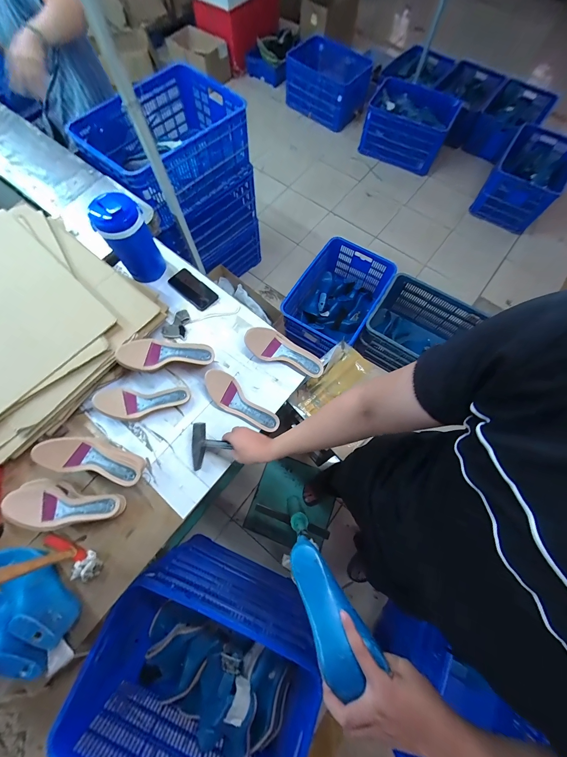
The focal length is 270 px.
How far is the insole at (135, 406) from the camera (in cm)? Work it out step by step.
Edge pixels: (91, 401), (187, 402)
Actual size across the line of sight ~ 26.1 cm
Size in pixels = sqrt((187 - 91)**2 + (402 - 401)**2) = 96 px
Depth = focal length * actual size / size in pixels = 270 * 26.1 / 96 = 73.4 cm
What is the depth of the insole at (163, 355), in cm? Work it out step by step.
Edge pixels: (115, 354), (214, 354)
Actual size across the line of sight ~ 26.7 cm
Size in pixels = 214 - 115 = 99 px
Depth = focal length * actual size / size in pixels = 270 * 26.7 / 99 = 72.8 cm
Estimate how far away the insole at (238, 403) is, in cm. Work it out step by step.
Edge pixels: (206, 372), (274, 432)
Actual size across the line of sight ~ 24.9 cm
Size in pixels = sqrt((274 - 206)**2 + (432 - 372)**2) = 91 px
Depth = focal length * actual size / size in pixels = 270 * 24.9 / 91 = 73.9 cm
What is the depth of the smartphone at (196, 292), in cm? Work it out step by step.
Edge pixels: (175, 274), (212, 305)
Actual size across the line of sight ~ 15.8 cm
Size in pixels = sqrt((212 - 175)**2 + (305 - 274)**2) = 48 px
Depth = focal length * actual size / size in pixels = 270 * 15.8 / 48 = 88.9 cm
